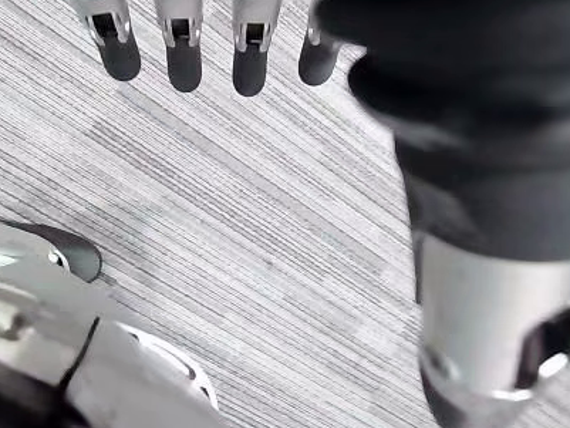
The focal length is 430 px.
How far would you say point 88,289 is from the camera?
212mm

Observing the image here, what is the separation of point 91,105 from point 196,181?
174mm

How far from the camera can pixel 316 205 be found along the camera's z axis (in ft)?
2.220

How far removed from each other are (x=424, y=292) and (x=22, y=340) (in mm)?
125

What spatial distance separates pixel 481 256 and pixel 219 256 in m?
0.551

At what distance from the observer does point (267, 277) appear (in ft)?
2.111

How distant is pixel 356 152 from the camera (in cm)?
70.7

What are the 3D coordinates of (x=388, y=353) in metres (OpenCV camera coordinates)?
(0.162, 0.221, 0.734)

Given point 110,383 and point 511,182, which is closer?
point 511,182

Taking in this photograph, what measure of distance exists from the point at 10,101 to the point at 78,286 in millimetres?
423

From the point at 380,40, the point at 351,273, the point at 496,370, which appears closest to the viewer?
the point at 380,40

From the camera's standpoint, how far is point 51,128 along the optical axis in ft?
1.706

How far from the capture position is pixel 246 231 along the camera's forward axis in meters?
0.629

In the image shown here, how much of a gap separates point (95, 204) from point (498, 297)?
54.2 cm

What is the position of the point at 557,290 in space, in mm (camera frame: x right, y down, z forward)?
(46, 13, 81)

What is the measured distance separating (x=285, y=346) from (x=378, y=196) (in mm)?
279

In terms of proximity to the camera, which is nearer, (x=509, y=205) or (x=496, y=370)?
(x=509, y=205)

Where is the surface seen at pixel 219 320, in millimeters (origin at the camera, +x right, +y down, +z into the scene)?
(-93, 150, 613)

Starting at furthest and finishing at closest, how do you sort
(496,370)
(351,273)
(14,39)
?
(351,273), (14,39), (496,370)

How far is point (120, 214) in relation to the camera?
1.820 ft

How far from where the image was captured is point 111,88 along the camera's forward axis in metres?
0.552

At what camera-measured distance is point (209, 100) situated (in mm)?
605

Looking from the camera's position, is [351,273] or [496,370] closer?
[496,370]
